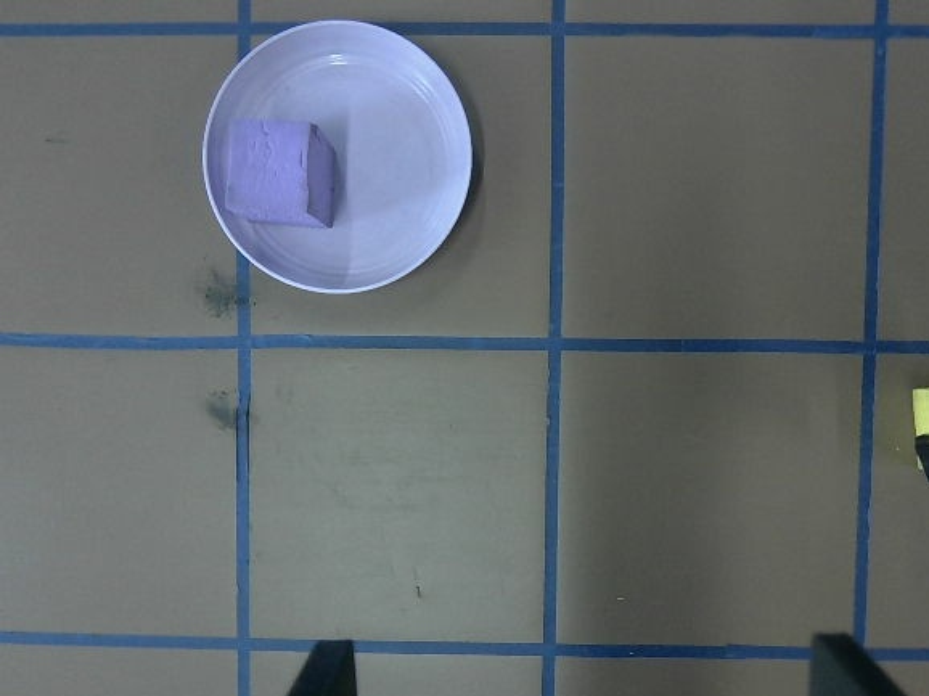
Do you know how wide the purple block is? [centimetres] around 7.3 cm
